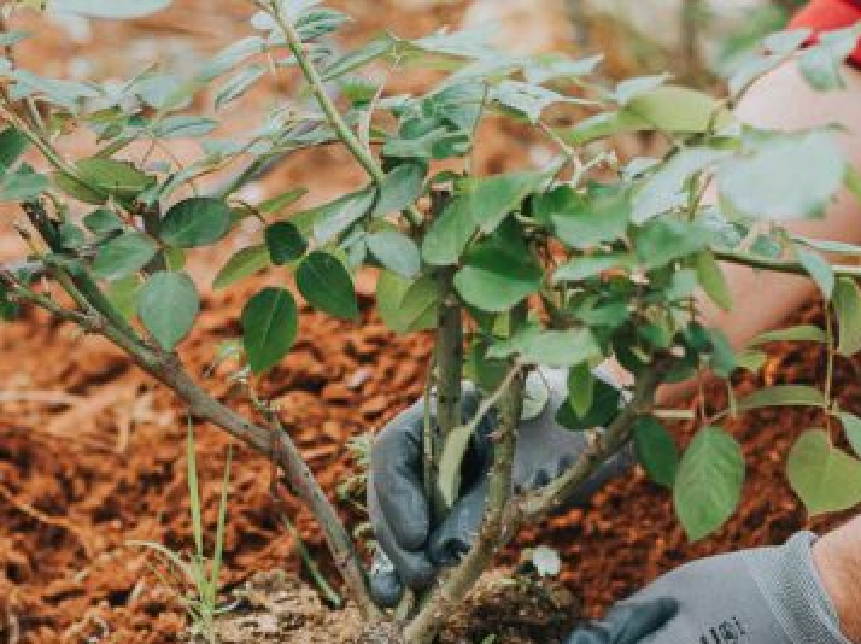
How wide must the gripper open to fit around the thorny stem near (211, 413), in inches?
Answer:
Around 0.5 in, I'd say.
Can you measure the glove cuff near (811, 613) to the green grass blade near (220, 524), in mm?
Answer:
322 mm
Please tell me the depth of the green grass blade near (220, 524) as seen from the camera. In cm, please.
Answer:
It's roughly 117.0 cm from the lens.
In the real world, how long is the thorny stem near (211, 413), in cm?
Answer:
Approximately 26.8 cm.
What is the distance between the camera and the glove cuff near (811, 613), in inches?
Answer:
Close to 46.0 in.
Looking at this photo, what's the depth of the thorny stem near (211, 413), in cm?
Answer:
The camera is 109.3 cm from the thorny stem near (211, 413).
